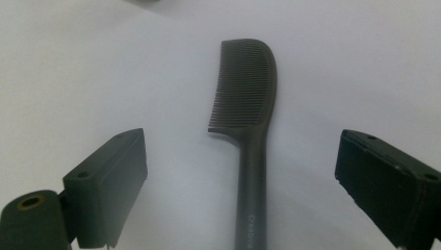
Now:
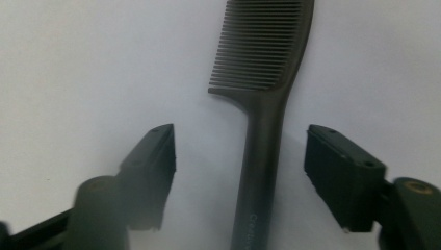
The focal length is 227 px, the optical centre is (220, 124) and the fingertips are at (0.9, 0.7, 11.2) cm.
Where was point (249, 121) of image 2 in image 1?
[240, 151]
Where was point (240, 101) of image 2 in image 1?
[232, 135]
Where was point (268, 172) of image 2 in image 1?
[261, 188]
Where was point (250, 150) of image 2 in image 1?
[244, 172]
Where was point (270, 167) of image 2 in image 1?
[262, 184]
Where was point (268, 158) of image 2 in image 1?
[259, 177]
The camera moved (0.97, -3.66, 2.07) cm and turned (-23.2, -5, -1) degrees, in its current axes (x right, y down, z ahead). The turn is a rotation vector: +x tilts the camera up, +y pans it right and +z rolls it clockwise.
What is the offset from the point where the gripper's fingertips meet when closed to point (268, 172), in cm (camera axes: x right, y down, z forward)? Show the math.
In image 1: (261, 188)
Lens distortion: small
Without the rotation = (261, 188) rotated by (23.2, 5, 1) degrees = (280, 95)
Parallax in y = 95 - 172 = -77 px
Pixels from centre = 95 - 124 = -29 px
Depth = (focal length * move down - pixels from centre * move ahead) / parallax = (227 * (-3.66) - (-29) * 2.07) / (-77) = (-830.82 - (-60.03)) / (-77) = -770.79 / (-77) = 10.0 cm
Right of the camera = (x - centre x) * depth / focal length = (268 - 220) * 10.0 / 227 = 2.1 cm
Down from the camera = (y - centre y) * depth / focal length = (172 - 124) * 10.0 / 227 = 2.1 cm
From the fingertips = (right, down, depth) - fingertips = (2.1, 2.1, 10.0) - (0.9, 0.7, 11.2) = (1.2, 1.4, -1.2) cm
Would the fingertips close on that exact spot? maybe
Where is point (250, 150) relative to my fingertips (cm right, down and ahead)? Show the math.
In image 1: (244, 172)
Lens distortion: small
Without the rotation = (244, 172) rotated by (23.2, 5, 1) degrees = (264, 79)
Parallax in y = 79 - 150 = -71 px
Pixels from centre = 79 - 124 = -45 px
Depth = (focal length * move down - pixels from centre * move ahead) / parallax = (227 * (-3.66) - (-45) * 2.07) / (-71) = (-830.82 - (-93.15)) / (-71) = -737.67 / (-71) = 10.4 cm
Right of the camera = (x - centre x) * depth / focal length = (250 - 220) * 10.4 / 227 = 1.4 cm
Down from the camera = (y - centre y) * depth / focal length = (150 - 124) * 10.4 / 227 = 1.2 cm
From the fingertips = (right, down, depth) - fingertips = (1.4, 1.2, 10.4) - (0.9, 0.7, 11.2) = (0.5, 0.5, -0.8) cm
Would the fingertips close on that exact spot? yes
